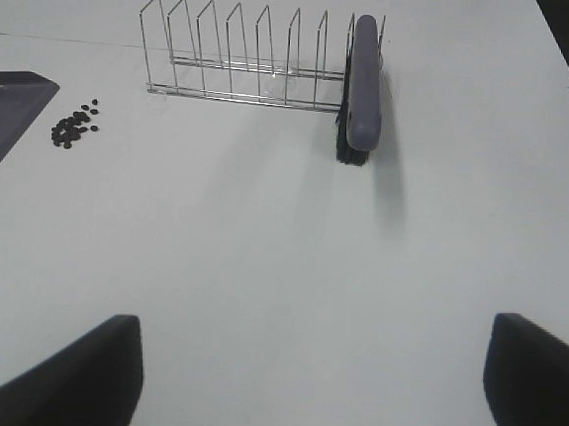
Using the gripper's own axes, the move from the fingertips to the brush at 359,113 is 43 millimeters right, 10 millimeters up and 304 millimeters forward.
